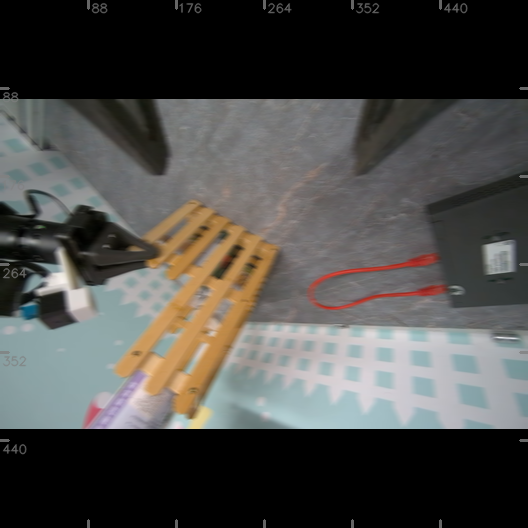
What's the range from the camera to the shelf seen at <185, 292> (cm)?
29
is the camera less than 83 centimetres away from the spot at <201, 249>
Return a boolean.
True
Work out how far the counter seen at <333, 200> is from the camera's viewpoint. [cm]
29
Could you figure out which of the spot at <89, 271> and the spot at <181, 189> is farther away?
spot at <181, 189>
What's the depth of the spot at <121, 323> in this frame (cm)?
62
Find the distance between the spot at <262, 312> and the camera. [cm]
59
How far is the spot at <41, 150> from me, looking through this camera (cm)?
55
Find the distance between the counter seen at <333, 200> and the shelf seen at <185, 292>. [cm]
26
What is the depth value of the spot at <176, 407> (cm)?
20
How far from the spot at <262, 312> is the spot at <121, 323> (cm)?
46
